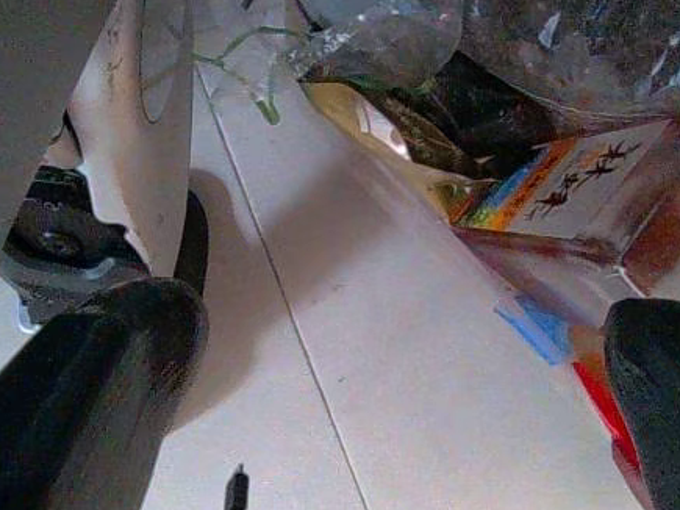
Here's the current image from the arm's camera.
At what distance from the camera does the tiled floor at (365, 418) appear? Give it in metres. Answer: 0.530 metres
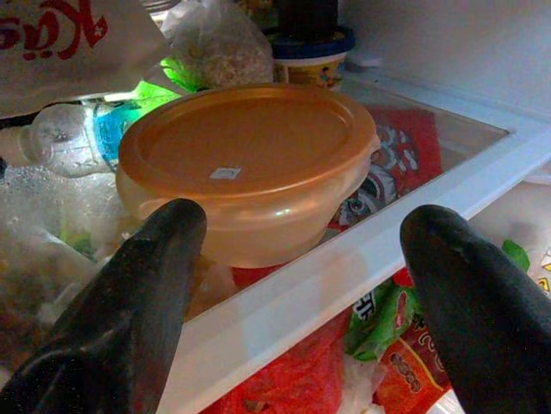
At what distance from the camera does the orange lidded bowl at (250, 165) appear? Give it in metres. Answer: 0.173 metres
